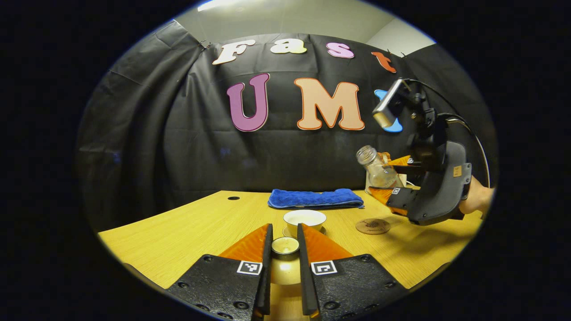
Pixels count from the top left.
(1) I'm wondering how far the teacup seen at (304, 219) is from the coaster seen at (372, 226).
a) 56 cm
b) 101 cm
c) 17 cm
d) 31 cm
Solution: c
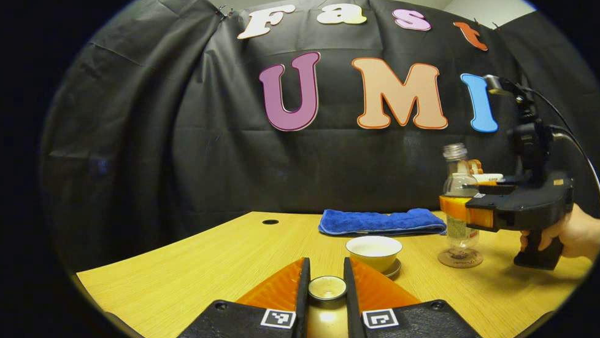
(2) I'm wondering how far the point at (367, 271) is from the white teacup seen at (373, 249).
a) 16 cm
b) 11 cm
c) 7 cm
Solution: a
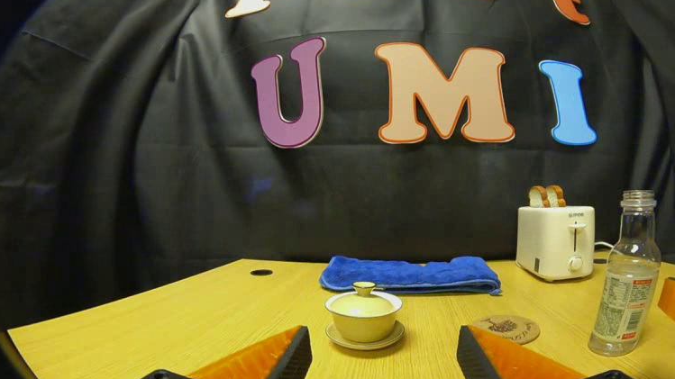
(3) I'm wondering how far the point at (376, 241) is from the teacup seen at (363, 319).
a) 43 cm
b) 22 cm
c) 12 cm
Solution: a
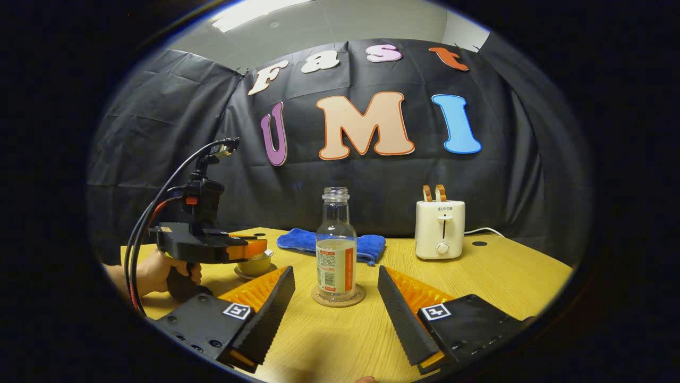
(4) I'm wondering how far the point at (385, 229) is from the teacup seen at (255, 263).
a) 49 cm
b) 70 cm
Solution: a
